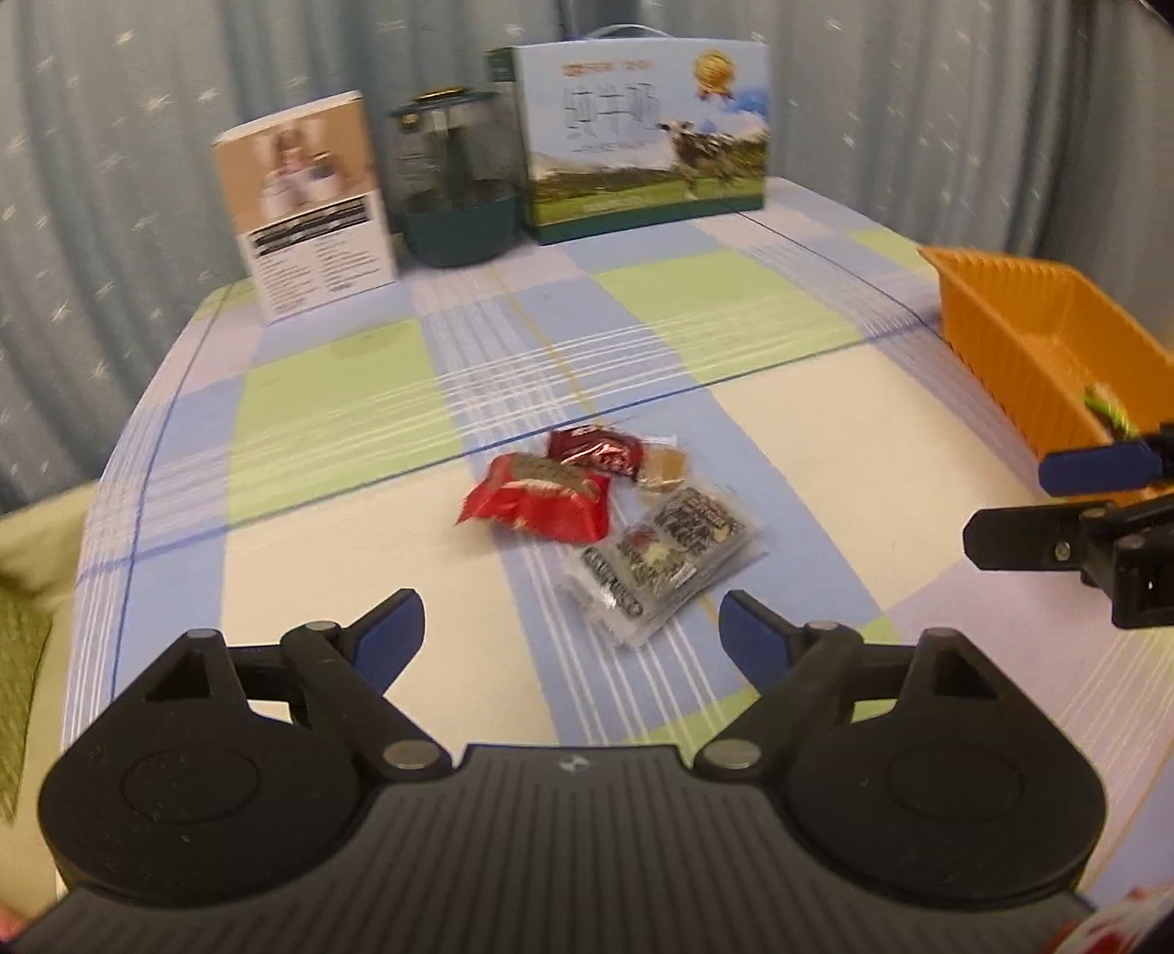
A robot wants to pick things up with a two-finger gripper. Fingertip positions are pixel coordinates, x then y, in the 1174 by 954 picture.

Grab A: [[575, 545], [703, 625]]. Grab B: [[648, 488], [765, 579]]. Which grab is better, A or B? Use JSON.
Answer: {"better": "B", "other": "blocked"}

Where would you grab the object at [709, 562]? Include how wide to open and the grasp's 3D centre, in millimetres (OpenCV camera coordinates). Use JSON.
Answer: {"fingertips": [[635, 514], [731, 591]], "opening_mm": 59, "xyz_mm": [47, 38, 234]}

